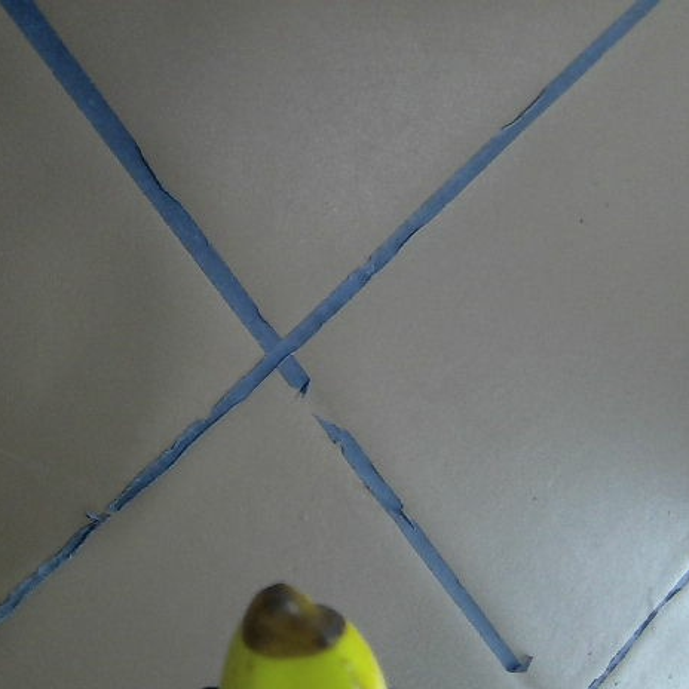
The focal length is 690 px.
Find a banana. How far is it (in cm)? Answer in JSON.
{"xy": [297, 660], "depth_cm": 11.6}
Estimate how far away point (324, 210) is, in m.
0.314
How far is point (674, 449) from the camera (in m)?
0.482
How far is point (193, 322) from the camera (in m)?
0.301
